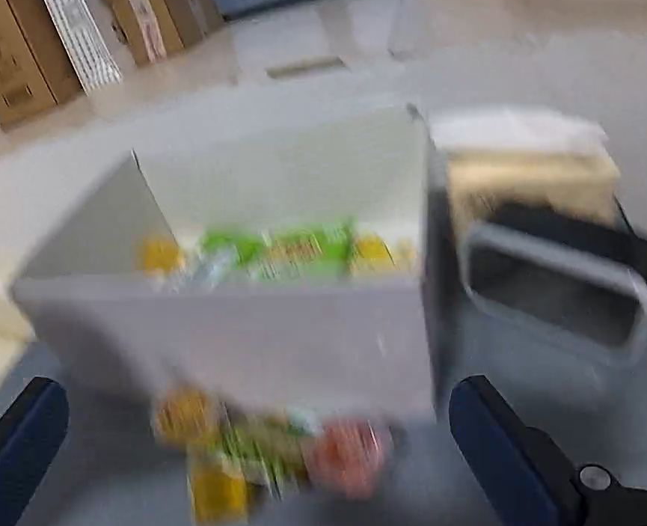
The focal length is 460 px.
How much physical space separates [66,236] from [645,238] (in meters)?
0.42

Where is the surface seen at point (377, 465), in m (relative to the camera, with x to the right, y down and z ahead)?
(0.030, 0.103, 0.219)

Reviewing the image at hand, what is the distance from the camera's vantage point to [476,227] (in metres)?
0.28

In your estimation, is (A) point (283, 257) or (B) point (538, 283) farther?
(A) point (283, 257)

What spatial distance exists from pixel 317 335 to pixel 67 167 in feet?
1.95

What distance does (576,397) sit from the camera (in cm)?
24.3

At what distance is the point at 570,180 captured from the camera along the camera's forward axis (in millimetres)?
287

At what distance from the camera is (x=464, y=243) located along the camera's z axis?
0.963 ft

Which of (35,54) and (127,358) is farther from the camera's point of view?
(35,54)

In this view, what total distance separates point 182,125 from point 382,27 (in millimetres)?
288

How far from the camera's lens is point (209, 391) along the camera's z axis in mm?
286

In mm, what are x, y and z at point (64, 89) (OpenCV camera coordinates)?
(-519, -358, 782)

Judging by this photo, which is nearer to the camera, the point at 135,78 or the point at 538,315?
the point at 538,315

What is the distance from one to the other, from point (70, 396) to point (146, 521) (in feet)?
0.50

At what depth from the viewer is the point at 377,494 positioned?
0.765ft

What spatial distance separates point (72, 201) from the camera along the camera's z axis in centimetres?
67.8

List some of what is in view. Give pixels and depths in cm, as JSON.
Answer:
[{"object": "box", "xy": [263, 338], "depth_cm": 23.6}, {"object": "grey bin", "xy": [555, 301], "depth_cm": 26.2}]

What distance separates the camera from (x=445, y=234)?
0.37 m
